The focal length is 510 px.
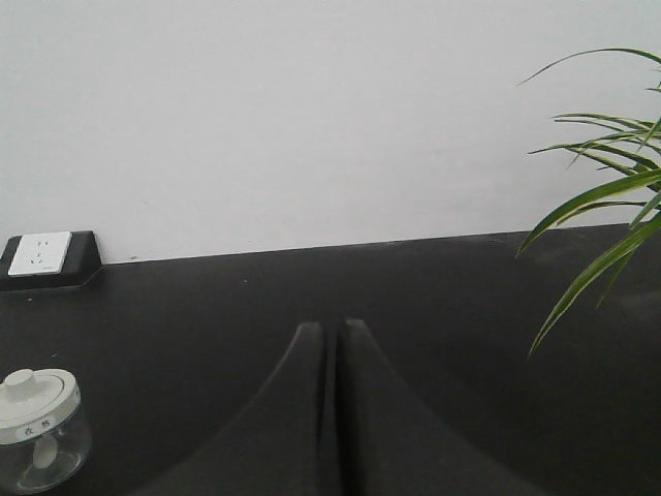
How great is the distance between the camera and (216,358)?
0.625m

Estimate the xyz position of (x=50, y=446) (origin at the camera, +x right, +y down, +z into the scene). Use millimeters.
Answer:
(-238, 184, 435)

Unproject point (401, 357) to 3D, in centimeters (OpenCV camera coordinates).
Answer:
(8.3, 15.0, 60.5)

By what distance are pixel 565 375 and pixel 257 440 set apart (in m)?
0.565

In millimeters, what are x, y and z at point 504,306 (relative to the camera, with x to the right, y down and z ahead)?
(238, 105, 704)

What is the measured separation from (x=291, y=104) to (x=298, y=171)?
0.115 m

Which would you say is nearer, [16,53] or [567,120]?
[16,53]

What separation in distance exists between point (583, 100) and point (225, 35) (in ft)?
2.019

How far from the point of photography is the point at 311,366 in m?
0.096

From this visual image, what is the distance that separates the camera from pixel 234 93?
0.848 meters

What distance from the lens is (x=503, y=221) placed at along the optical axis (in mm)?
967

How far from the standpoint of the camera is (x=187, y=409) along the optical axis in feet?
1.769

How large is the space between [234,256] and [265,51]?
36.1cm

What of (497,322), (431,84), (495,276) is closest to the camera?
(497,322)

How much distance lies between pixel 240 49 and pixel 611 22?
0.609 m

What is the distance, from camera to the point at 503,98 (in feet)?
2.894

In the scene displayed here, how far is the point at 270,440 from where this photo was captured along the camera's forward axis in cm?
7.3

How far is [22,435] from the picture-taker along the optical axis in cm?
42.0

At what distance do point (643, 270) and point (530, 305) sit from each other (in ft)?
0.745

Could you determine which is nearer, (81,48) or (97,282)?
(81,48)

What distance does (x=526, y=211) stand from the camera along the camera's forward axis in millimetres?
965

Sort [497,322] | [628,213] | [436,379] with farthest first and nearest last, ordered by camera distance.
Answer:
[628,213] → [497,322] → [436,379]

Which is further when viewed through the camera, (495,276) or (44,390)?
(495,276)
